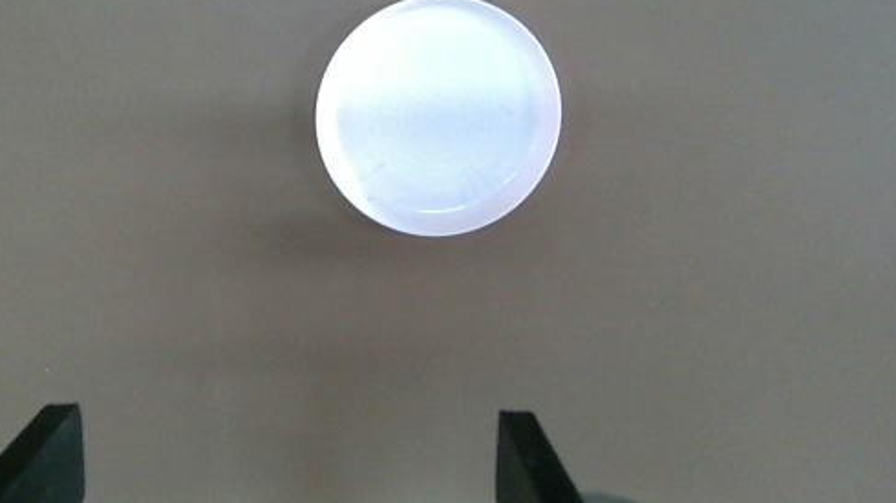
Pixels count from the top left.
Q: Is the target, the plate at [437, 119], left or right of where the fingers are?
A: right
Q: Looking down the gripper's axis, how far ahead of the tips is the plate at [437, 119] (inches)? Leave out the unit.
A: 15.3
Q: From the camera's perspective on the wrist, up or down to point at the plate at [437, 119]?
A: up
